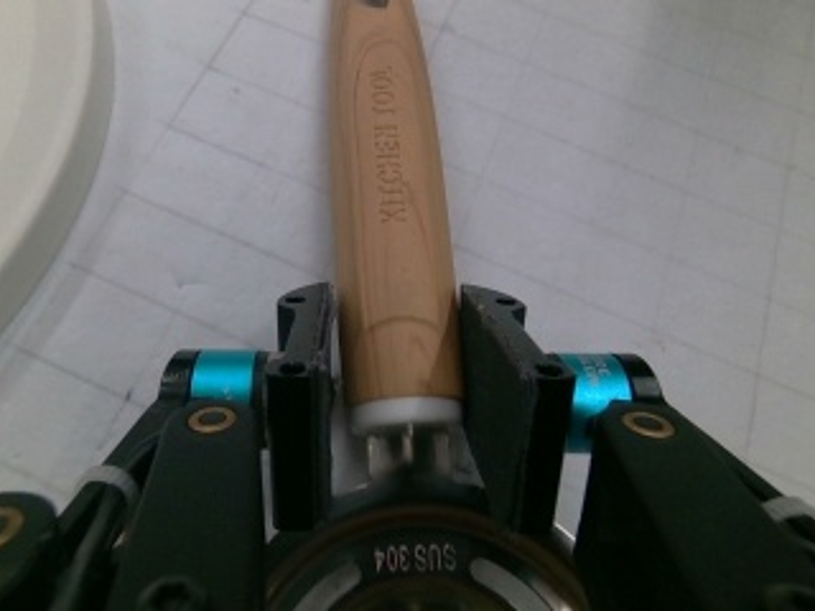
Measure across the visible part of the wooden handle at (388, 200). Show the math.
Real size ~ 2.0 cm
Edge pixels: (333, 204), (445, 197)
Size in the image = sqrt((445 - 333)**2 + (204 - 197)**2) = 112 px
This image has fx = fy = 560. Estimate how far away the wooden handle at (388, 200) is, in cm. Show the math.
Depth = focal length * real size / size in the image = 560 * 2.0 / 112 = 10.0 cm
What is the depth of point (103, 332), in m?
0.111
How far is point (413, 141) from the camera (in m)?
0.099
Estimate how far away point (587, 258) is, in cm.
12.6
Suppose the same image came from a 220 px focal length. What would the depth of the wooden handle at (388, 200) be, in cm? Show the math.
Depth = focal length * real size / size in the image = 220 * 2.0 / 112 = 3.9 cm
